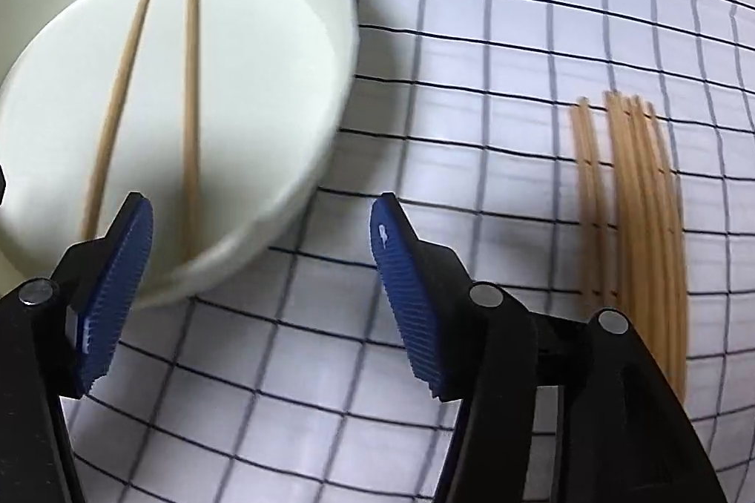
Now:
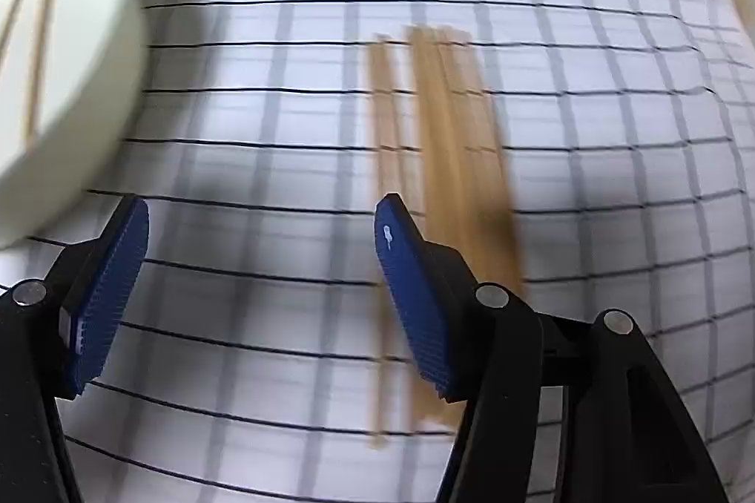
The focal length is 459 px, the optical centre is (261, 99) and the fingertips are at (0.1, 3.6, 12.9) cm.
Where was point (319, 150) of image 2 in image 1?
[530, 221]
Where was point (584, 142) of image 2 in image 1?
[734, 227]
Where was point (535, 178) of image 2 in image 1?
[701, 261]
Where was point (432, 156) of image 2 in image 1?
[628, 236]
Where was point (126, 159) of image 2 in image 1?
[312, 209]
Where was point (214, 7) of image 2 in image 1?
[406, 35]
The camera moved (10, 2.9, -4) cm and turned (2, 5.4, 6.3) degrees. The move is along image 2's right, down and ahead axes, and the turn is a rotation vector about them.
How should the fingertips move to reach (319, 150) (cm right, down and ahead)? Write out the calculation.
Match in image 1: (530, 221)
Lens distortion: too large to triangulate
Depth ≈ 26.5 cm
Right of the camera = (x - centre x) * depth / focal length = (319 - 261) * 26.5 / 459 = 3.3 cm
Down from the camera = (y - centre y) * depth / focal length = (150 - 99) * 26.5 / 459 = 2.9 cm
From the fingertips = (right, down, depth) - fingertips = (3.3, 2.9, 26.5) - (0.1, 3.6, 12.9) = (3.2, -0.7, 13.6) cm
Would closing now pinch that exact spot? no
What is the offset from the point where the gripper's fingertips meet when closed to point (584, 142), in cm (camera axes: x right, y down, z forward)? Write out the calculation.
Match in image 1: (734, 227)
Lens distortion: too large to triangulate
Depth ≈ 22.7 cm
Right of the camera ≈ 19.6 cm
Down from the camera ≈ 2.6 cm
From the fingertips = (right, down, depth) - fingertips = (19.6, 2.6, 22.7) - (0.1, 3.6, 12.9) = (19.5, -1.0, 9.8) cm
Would closing now pinch that exact spot? no
